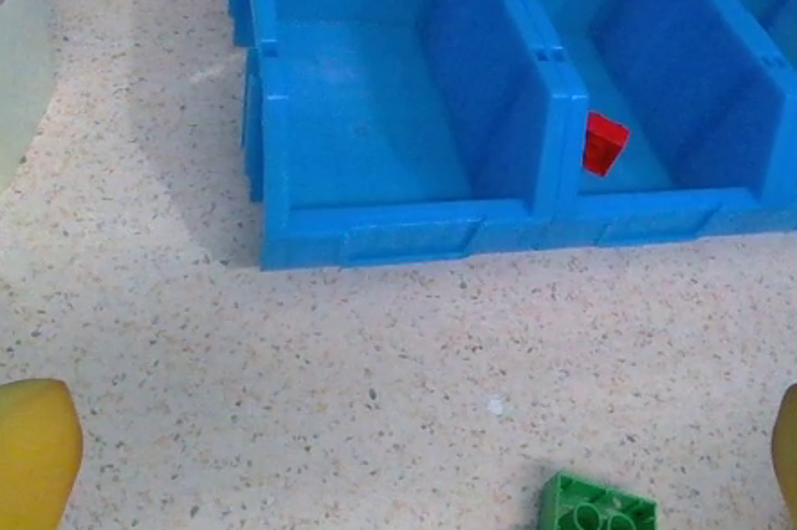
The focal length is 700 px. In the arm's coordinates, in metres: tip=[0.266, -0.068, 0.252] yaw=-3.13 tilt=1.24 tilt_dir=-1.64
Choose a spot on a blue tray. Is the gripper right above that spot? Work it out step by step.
Blue tray: at (435, 33)
Where the gripper would land: below the image
Error right in the image ~ 0.057 m
Error up in the image ~ 0.374 m
Image right, in the arm's axes = (cos(yaw), sin(yaw)) = (cos(-3.13), sin(-3.13)) = (-1.000, -0.012)
Image up, in the arm's axes = (-sin(yaw), cos(yaw)) = (0.012, -1.000)
Move = error right * image right + error up * image up = 0.057 * (-1.000, -0.012) + 0.374 * (0.012, -1.000) = (-0.053, -0.375) m
Goal = tip + move = (0.266, -0.068) + (-0.053, -0.375) = (0.213, -0.443) m
Distance to move = sqrt((-0.053)**2 + (-0.375)**2) = 0.379 m
Lined up (within 0.02 m)? 0.379 >= 0.02, so no
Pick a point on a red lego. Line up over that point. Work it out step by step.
Red lego: at (606, 136)
Where the gripper would land: below the image
Error right in the image ~ 0.172 m
Error up in the image ~ 0.294 m
Image right, in the arm's axes = (cos(yaw), sin(yaw)) = (cos(-3.13), sin(-3.13)) = (-1.000, -0.012)
Image up, in the arm's axes = (-sin(yaw), cos(yaw)) = (0.012, -1.000)
Move = error right * image right + error up * image up = 0.172 * (-1.000, -0.012) + 0.294 * (0.012, -1.000) = (-0.168, -0.296) m
Goal = tip + move = (0.266, -0.068) + (-0.168, -0.296) = (0.098, -0.364) m
Distance to move = sqrt((-0.168)**2 + (-0.296)**2) = 0.340 m
Lined up to begin with (within 0.02 m)? 0.340 >= 0.02, so no
